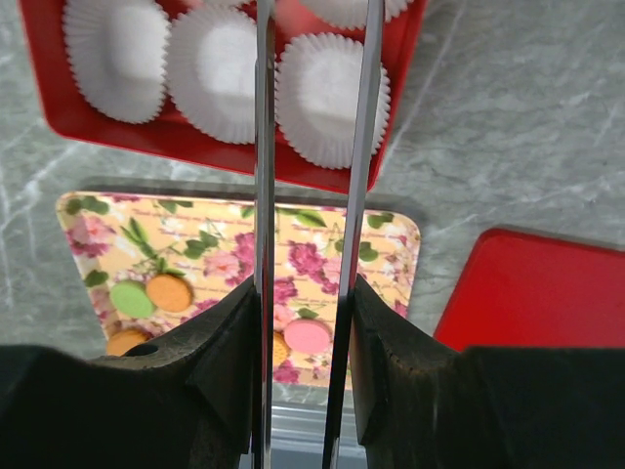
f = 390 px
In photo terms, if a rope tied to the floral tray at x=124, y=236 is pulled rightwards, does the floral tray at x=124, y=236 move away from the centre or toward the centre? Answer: toward the centre
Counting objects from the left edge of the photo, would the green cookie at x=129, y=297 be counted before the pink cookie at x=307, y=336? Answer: yes
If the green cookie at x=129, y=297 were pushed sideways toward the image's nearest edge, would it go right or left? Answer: left
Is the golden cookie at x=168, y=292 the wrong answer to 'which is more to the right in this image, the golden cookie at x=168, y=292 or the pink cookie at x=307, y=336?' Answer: yes
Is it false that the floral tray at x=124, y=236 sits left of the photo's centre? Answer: no
